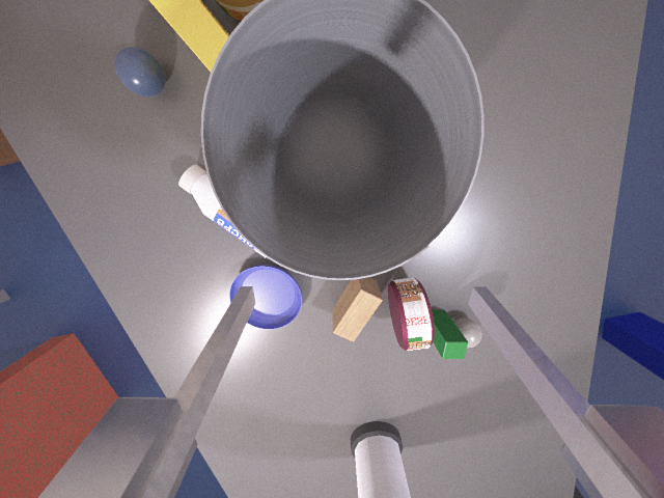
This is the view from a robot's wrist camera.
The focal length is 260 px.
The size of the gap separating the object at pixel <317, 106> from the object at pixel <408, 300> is 10 cm.
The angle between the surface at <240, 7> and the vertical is 0 deg.
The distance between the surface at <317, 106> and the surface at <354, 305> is 23 cm.
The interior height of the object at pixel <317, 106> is 18 cm.
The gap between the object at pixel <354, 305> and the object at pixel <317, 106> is 9 cm.
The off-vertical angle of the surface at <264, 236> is 0 deg.
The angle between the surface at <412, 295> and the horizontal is 63 deg.
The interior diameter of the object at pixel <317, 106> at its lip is 13 cm.
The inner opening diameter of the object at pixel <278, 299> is 9 cm.
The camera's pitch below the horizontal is 70 deg.
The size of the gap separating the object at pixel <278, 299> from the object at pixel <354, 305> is 4 cm.
